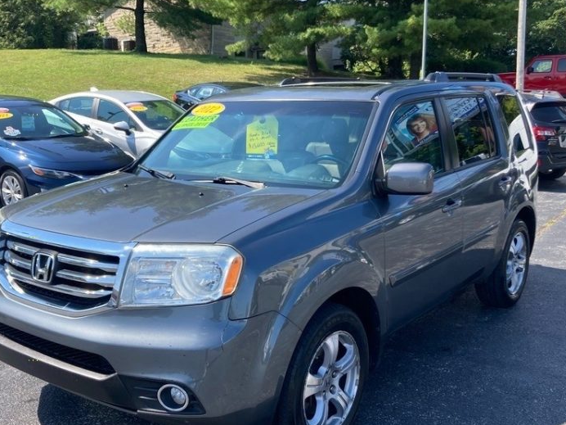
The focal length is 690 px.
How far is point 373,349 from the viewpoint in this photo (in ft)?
12.7

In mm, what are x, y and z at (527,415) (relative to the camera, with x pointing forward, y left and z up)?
(3990, -1408, -1171)

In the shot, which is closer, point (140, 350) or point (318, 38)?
point (140, 350)

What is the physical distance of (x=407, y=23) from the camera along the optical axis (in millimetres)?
25977

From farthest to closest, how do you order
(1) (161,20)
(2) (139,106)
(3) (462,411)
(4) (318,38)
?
(1) (161,20), (4) (318,38), (2) (139,106), (3) (462,411)

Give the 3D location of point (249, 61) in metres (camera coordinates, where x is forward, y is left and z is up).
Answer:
(37.19, 1.82, 8.05)

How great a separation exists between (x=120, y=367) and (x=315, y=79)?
3.16 m

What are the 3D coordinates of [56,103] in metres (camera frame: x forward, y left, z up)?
(13.08, 4.29, 2.06)

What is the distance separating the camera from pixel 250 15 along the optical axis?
2842 centimetres

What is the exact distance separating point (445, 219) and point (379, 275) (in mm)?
949

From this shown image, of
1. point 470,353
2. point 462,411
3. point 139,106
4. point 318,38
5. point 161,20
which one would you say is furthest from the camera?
point 161,20

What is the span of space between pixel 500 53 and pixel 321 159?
141 feet

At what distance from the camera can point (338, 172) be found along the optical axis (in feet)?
12.8

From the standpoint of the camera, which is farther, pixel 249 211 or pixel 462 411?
pixel 462 411

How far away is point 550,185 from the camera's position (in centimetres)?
1346

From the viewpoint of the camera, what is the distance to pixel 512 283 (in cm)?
595

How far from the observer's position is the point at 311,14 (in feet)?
90.4

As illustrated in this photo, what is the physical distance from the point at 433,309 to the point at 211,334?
87.1 inches

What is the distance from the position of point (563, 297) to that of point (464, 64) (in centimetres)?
2956

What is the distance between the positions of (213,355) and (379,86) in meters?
2.47

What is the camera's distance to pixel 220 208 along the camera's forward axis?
343 cm

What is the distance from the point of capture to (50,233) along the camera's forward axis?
3.28 m
